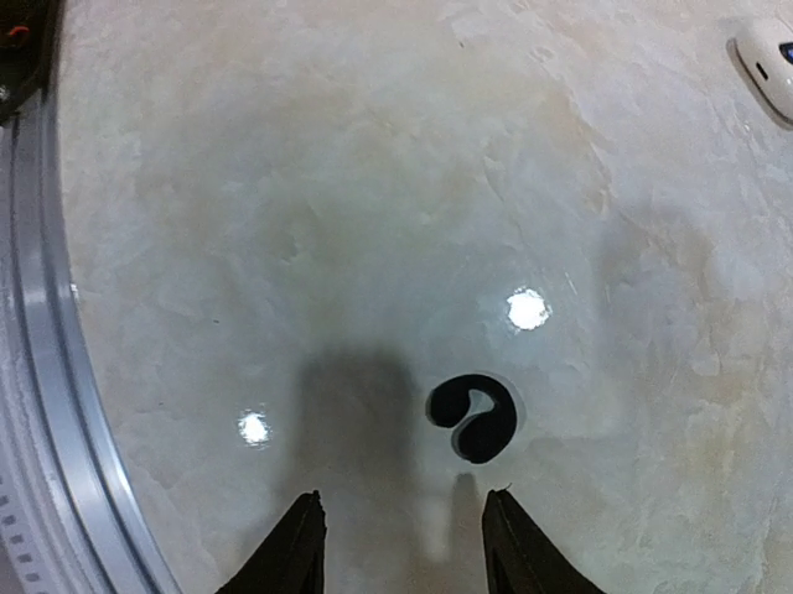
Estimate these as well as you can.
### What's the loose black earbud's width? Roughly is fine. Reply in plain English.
Looks like 2 centimetres.

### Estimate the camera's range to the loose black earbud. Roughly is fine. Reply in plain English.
Approximately 12 centimetres.

